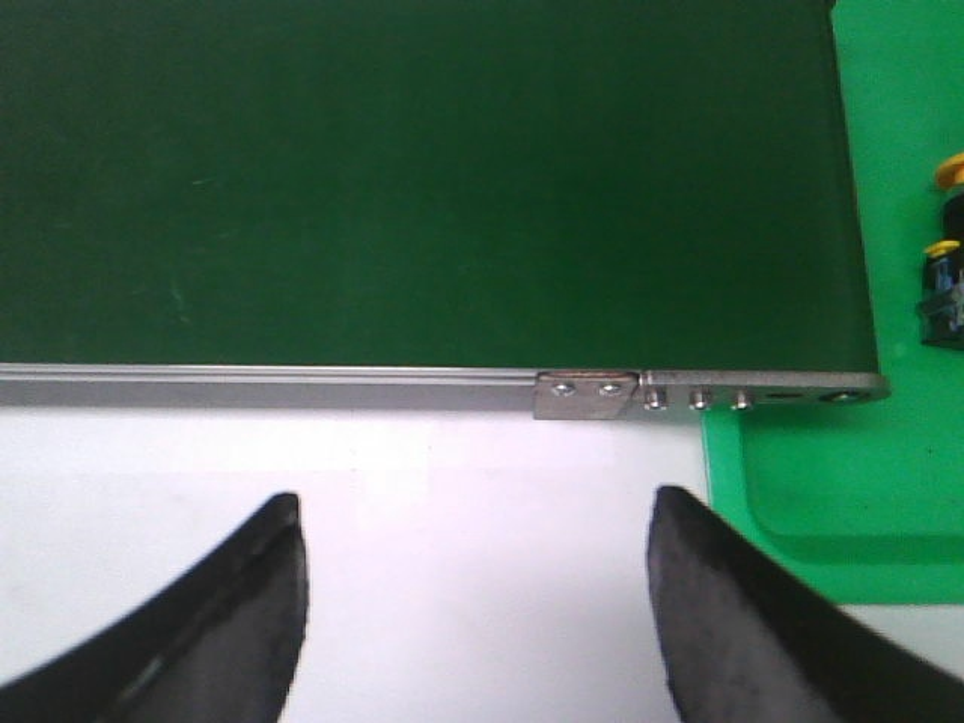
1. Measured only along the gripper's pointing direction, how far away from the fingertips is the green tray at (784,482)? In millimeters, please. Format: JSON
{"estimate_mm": 163}
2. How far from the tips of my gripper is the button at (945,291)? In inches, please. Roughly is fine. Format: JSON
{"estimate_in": 10}
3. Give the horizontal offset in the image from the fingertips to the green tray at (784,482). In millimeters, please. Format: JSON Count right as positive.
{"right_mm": 118}
